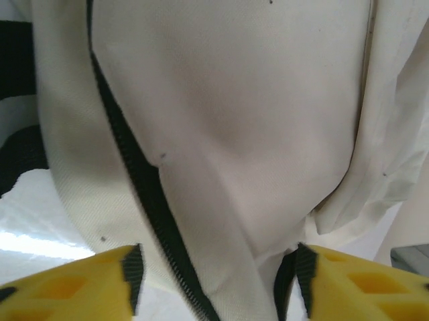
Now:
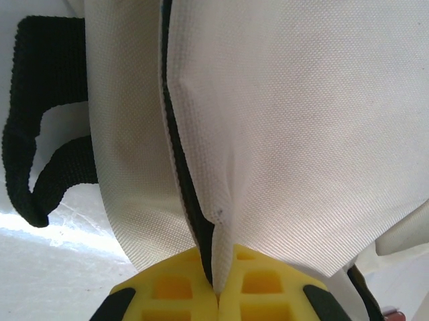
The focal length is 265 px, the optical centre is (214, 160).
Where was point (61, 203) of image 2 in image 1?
[14, 187]
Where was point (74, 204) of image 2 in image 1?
[27, 189]
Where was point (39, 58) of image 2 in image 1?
out of view
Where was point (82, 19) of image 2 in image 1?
[32, 23]
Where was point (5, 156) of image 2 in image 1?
out of view
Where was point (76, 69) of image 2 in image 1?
[28, 66]
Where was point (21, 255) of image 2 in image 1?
out of view
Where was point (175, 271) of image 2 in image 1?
on the gripper
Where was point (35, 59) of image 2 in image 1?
out of view
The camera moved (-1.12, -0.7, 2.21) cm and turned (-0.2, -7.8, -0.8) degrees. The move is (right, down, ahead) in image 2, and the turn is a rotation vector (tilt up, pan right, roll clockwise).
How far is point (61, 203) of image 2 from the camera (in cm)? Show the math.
Same point in image 1: (14, 187)
Lens distortion: small
With the camera's turn undone = (14, 187) rotated by (0.2, 7.8, 0.8) degrees = (65, 181)
Shift in y = 181 - 203 = -22 px
Pixels from centre = 181 - 160 = 21 px
Depth = (focal length * move down - pixels from centre * move ahead) / shift = (265 * (-0.7) - 21 * 2.21) / (-22) = (-185.5 - 46.41) / (-22) = -231.91 / (-22) = 10.5 cm
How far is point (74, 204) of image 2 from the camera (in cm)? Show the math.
Same point in image 1: (27, 189)
Lens distortion: small
With the camera's turn undone = (27, 189) rotated by (0.2, 7.8, 0.8) degrees = (76, 184)
Shift in y = 184 - 204 = -20 px
Pixels from centre = 184 - 160 = 24 px
Depth = (focal length * move down - pixels from centre * move ahead) / shift = (265 * (-0.7) - 24 * 2.21) / (-20) = (-185.5 - 53.04) / (-20) = -238.54 / (-20) = 11.9 cm
